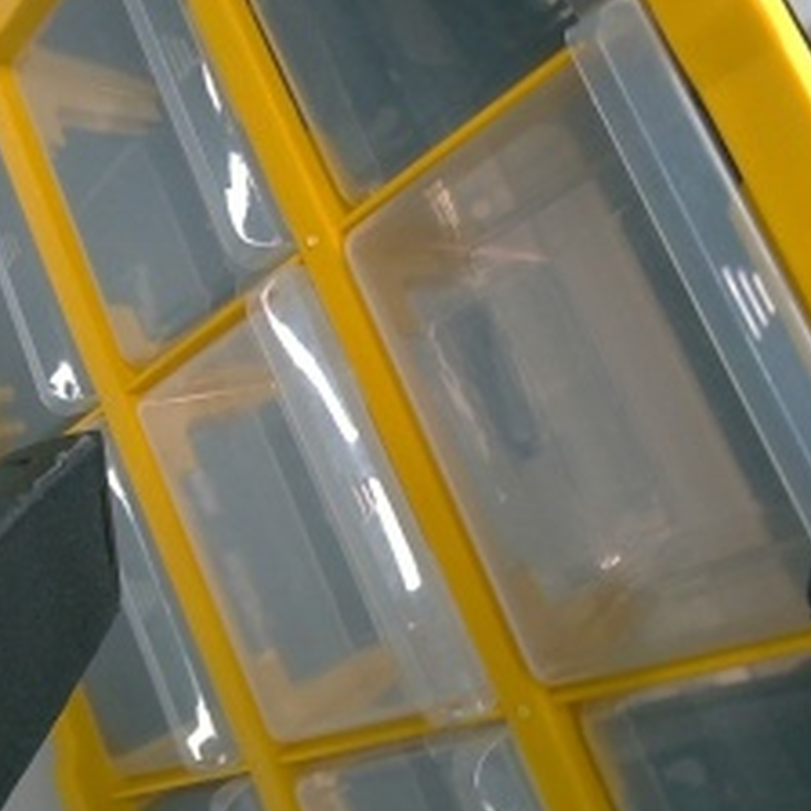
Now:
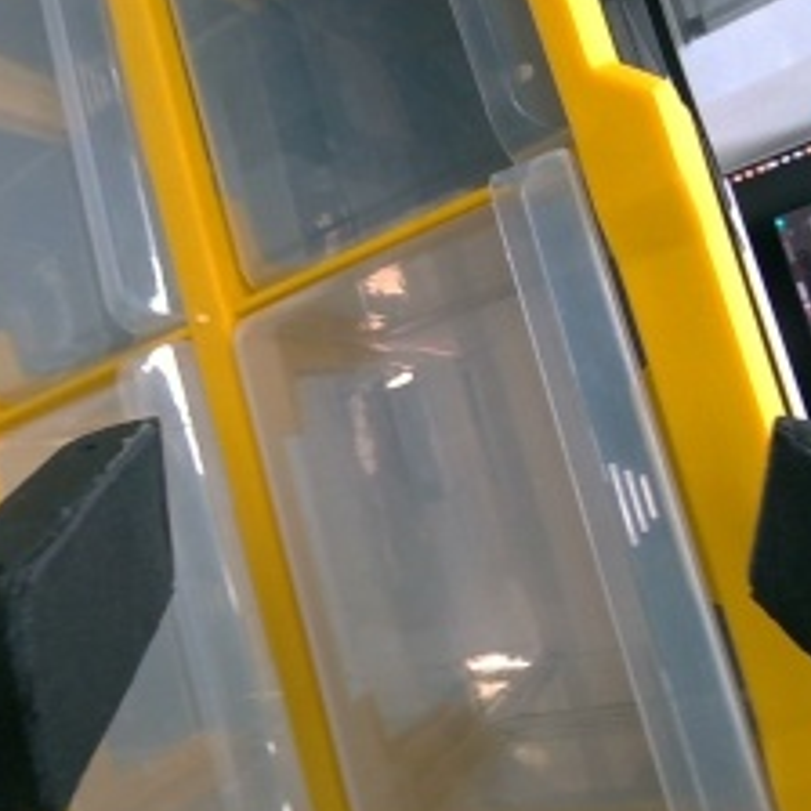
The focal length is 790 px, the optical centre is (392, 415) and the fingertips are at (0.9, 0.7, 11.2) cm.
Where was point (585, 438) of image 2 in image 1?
[693, 249]
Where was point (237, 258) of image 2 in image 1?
[333, 181]
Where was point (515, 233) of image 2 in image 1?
[599, 82]
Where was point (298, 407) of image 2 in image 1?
[412, 313]
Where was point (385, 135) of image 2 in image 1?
[436, 61]
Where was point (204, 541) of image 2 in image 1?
[344, 448]
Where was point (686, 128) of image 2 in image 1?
out of view
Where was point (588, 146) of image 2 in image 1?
out of view
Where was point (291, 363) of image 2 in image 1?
[398, 271]
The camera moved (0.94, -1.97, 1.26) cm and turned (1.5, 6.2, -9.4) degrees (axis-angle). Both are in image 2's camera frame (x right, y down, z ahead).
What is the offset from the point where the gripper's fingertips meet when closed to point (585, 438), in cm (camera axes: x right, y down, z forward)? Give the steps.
In image 1: (693, 249)
Lens distortion: small
Without the rotation = (693, 249) rotated by (-1.5, -6.2, 9.4) degrees = (618, 318)
Disparity in y = 318 - 438 = -120 px
Pixels from centre = 318 - 415 = -97 px
Depth = (focal length · move down - pixels from centre · move ahead) / disparity = (790 · (-1.97) - (-97) · 1.26) / (-120) = (-1556.3 - (-122.22)) / (-120) = -1434.08 / (-120) = 12.0 cm
Right of the camera = (x - centre x) · depth / focal length = (585 - 392) · 12.0 / 790 = 2.9 cm
Down from the camera = (y - centre y) · depth / focal length = (438 - 415) · 12.0 / 790 = 0.3 cm
From the fingertips = (right, down, depth) - fingertips = (2.9, 0.3, 12.0) - (0.9, 0.7, 11.2) = (2.0, -0.4, 0.8) cm
Between the fingers? maybe
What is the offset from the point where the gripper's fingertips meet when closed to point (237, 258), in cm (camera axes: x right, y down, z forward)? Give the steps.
In image 1: (333, 181)
Lens distortion: small
Without the rotation = (333, 181) rotated by (-1.5, -6.2, 9.4) degrees = (285, 187)
Disparity in y = 187 - 258 = -71 px
Pixels from centre = 187 - 415 = -228 px
Depth = (focal length · move down - pixels from centre · move ahead) / disparity = (790 · (-1.97) - (-228) · 1.26) / (-71) = (-1556.3 - (-287.28)) / (-71) = -1269.02 / (-71) = 17.9 cm
Right of the camera = (x - centre x) · depth / focal length = (237 - 392) · 17.9 / 790 = -3.5 cm
Down from the camera = (y - centre y) · depth / focal length = (258 - 415) · 17.9 / 790 = -3.6 cm
From the fingertips = (right, down, depth) - fingertips = (-3.5, -3.6, 17.9) - (0.9, 0.7, 11.2) = (-4.4, -4.3, 6.7) cm
Between the fingers? no
